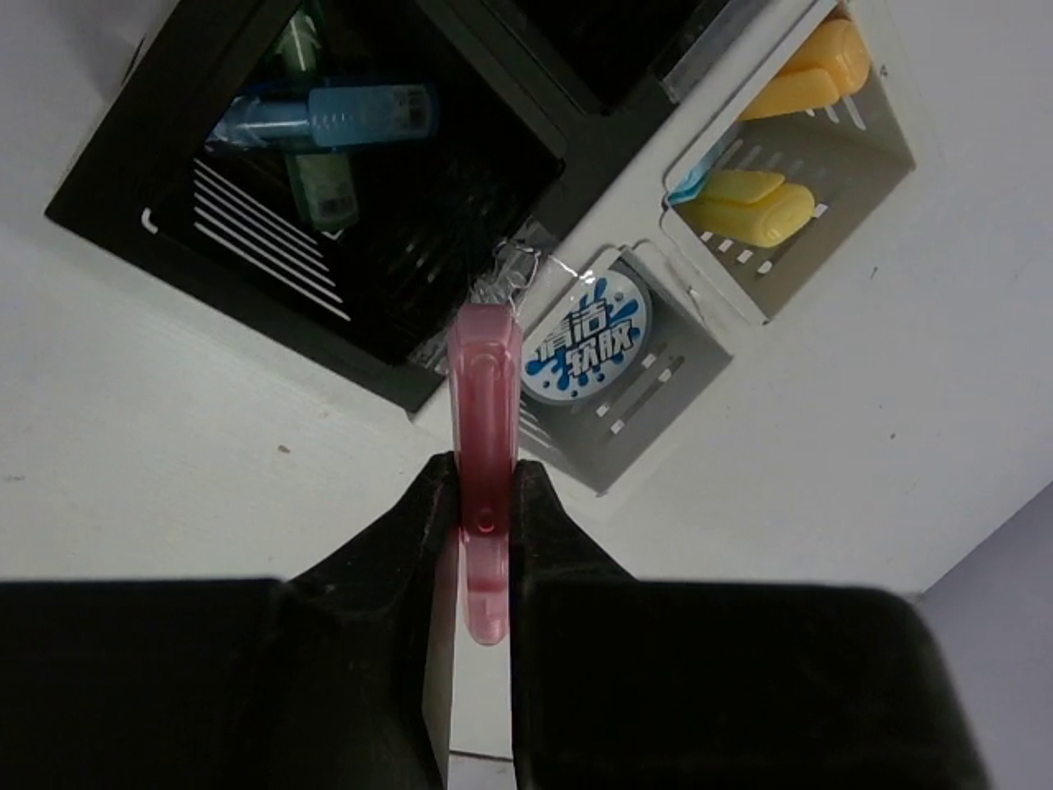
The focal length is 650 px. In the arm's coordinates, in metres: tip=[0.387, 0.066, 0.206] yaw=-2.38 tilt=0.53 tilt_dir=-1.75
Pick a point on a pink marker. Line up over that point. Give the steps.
Pink marker: at (484, 427)
Going straight down, the gripper lands at: (415, 361)
Offset right in the picture: about -0.006 m (measured parallel to the ground, though from here the point appears right of the landing spot)
Offset up in the picture: about 0.024 m (measured parallel to the ground, though from here the point appears below the landing spot)
Picture right, in the arm's axes = (cos(yaw), sin(yaw)) = (cos(-2.38), sin(-2.38)) = (-0.724, -0.690)
Picture up, in the arm's axes = (-sin(yaw), cos(yaw)) = (0.690, -0.724)
Move = offset right * picture right + offset up * picture up = -0.006 * (-0.724, -0.690) + 0.024 * (0.690, -0.724) = (0.021, -0.013) m
Target = tip + move = (0.387, 0.066) + (0.021, -0.013) = (0.408, 0.053) m
Distance to move = sqrt(0.021^2 + (-0.013)^2) = 0.025 m
Already lined up (within 0.02 m)? 0.025 >= 0.02, so no
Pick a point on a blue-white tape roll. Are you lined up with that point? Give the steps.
Blue-white tape roll: at (584, 338)
Going straight down, the gripper lands at: (415, 361)
Offset right in the picture: about 0.078 m
Offset up in the picture: about -0.025 m (measured parallel to the ground, though from here the point appears above the landing spot)
Picture right, in the arm's axes = (cos(yaw), sin(yaw)) = (cos(-2.38), sin(-2.38)) = (-0.724, -0.690)
Picture up, in the arm's axes = (-sin(yaw), cos(yaw)) = (0.690, -0.724)
Move = offset right * picture right + offset up * picture up = 0.078 * (-0.724, -0.690) + (-0.025) * (0.690, -0.724) = (-0.074, -0.036) m
Target = tip + move = (0.387, 0.066) + (-0.074, -0.036) = (0.313, 0.030) m
Distance to move = sqrt((-0.074)^2 + (-0.036)^2) = 0.082 m
Lined up (within 0.02 m)? 0.082 >= 0.02, so no
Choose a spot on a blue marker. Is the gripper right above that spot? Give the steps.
Blue marker: at (346, 114)
Going straight down, the gripper lands at: (415, 361)
Offset right in the picture: about 0.004 m
Offset up in the picture: about 0.058 m
Picture right, in the arm's axes = (cos(yaw), sin(yaw)) = (cos(-2.38), sin(-2.38)) = (-0.724, -0.690)
Picture up, in the arm's axes = (-sin(yaw), cos(yaw)) = (0.690, -0.724)
Move = offset right * picture right + offset up * picture up = 0.004 * (-0.724, -0.690) + 0.058 * (0.690, -0.724) = (0.037, -0.045) m
Target = tip + move = (0.387, 0.066) + (0.037, -0.045) = (0.424, 0.021) m
Distance to move = sqrt(0.037^2 + (-0.045)^2) = 0.058 m
Lined up (within 0.02 m)? 0.058 >= 0.02, so no
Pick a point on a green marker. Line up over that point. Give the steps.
Green marker: at (323, 183)
Going straight down, the gripper lands at: (415, 361)
Offset right in the picture: about -0.006 m
Offset up in the picture: about 0.033 m
Picture right, in the arm's axes = (cos(yaw), sin(yaw)) = (cos(-2.38), sin(-2.38)) = (-0.724, -0.690)
Picture up, in the arm's axes = (-sin(yaw), cos(yaw)) = (0.690, -0.724)
Move = offset right * picture right + offset up * picture up = -0.006 * (-0.724, -0.690) + 0.033 * (0.690, -0.724) = (0.027, -0.020) m
Target = tip + move = (0.387, 0.066) + (0.027, -0.020) = (0.414, 0.046) m
Distance to move = sqrt(0.027^2 + (-0.020)^2) = 0.034 m
Already lined up (within 0.02 m)? 0.034 >= 0.02, so no
